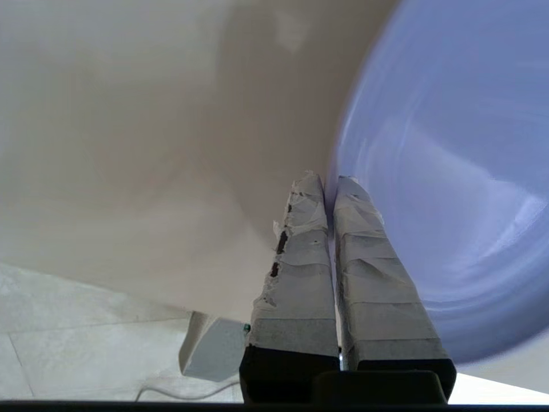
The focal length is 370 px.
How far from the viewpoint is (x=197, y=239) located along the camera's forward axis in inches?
6.88

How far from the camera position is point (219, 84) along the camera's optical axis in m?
0.147

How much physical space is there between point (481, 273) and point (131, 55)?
0.198m

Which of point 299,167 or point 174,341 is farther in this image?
point 174,341

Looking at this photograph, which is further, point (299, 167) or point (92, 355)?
point (92, 355)

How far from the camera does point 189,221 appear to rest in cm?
17.0

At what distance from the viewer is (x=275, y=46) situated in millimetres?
142

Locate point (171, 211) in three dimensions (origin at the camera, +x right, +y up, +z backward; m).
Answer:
(-0.045, -0.002, -0.168)

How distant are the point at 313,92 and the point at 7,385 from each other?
1.703m

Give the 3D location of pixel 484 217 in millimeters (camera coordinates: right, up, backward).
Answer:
(109, -6, -186)

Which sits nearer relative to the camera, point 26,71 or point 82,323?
point 26,71

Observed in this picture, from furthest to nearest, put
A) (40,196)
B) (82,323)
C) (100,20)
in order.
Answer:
1. (82,323)
2. (40,196)
3. (100,20)

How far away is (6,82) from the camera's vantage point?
0.141 metres

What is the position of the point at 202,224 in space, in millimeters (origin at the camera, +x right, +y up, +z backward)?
(-32, -8, -171)

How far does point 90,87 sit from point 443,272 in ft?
0.602

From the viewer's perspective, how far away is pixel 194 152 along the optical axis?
0.157m

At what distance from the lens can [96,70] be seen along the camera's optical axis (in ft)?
0.464

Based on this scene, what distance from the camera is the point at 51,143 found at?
151 mm

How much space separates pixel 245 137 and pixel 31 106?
80 mm

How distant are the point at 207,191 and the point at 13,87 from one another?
80 mm

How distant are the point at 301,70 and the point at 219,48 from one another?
32 millimetres

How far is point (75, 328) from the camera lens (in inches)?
50.72

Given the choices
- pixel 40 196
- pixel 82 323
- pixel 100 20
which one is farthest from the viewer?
pixel 82 323
